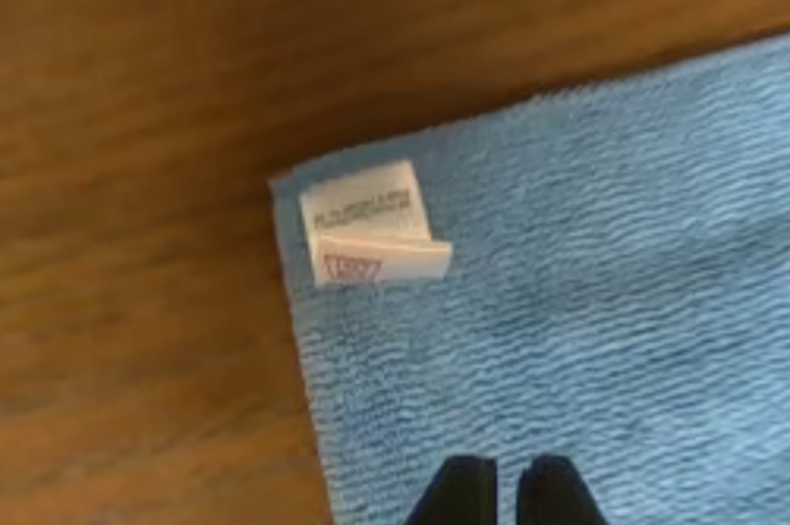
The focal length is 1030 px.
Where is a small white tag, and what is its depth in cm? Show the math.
Location: (372, 240)
Edge pixels: (310, 241), (425, 218)
Size in pixels = √((425 − 310)² + (241 − 218)²) = 117 px
Actual size ≈ 2.0 cm
Distance = focal length × actual size ÷ size in pixels = 1030 × 2.0 ÷ 117 = 17.6 cm
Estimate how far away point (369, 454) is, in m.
0.18
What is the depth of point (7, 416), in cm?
17.8
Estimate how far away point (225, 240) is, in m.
0.19
